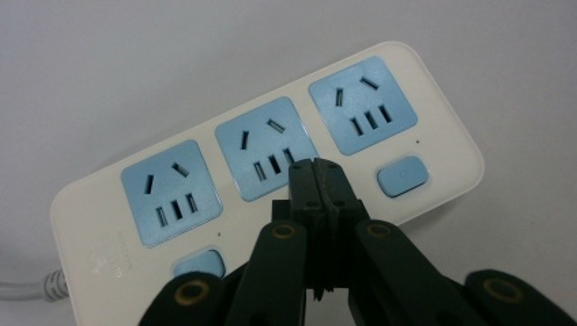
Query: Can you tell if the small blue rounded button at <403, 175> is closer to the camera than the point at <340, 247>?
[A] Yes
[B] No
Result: [B]
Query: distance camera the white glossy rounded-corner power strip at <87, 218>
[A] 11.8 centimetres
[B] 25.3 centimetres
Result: [A]
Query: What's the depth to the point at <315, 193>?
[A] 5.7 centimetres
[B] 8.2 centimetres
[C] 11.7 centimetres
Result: [B]
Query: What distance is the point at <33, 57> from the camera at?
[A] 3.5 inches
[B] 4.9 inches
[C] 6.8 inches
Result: [C]
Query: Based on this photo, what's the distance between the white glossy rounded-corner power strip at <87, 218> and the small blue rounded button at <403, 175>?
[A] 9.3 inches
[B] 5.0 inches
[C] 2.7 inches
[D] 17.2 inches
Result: [B]
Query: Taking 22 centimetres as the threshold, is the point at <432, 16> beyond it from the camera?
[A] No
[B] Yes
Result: [A]
